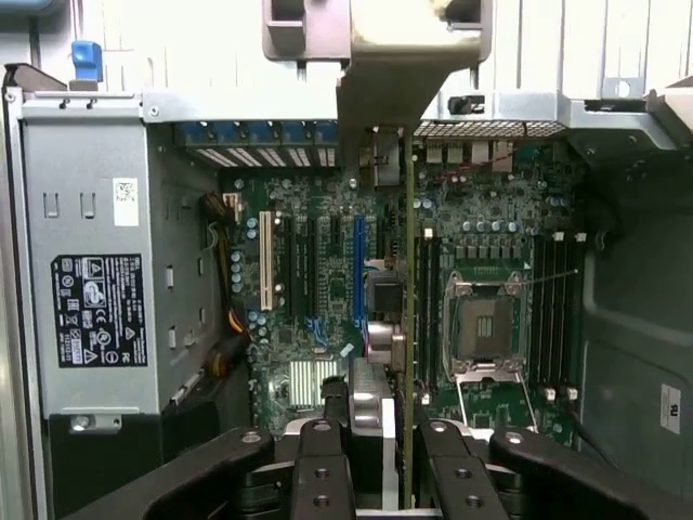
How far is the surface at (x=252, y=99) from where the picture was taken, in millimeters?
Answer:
225 millimeters
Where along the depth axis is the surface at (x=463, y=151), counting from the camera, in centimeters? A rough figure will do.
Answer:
37 centimeters
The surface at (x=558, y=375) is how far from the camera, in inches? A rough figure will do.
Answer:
16 inches
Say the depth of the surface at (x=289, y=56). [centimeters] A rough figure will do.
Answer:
39 centimeters
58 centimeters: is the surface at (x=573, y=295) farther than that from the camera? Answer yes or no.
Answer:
No
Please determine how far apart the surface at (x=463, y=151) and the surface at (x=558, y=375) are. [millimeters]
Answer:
226 millimeters
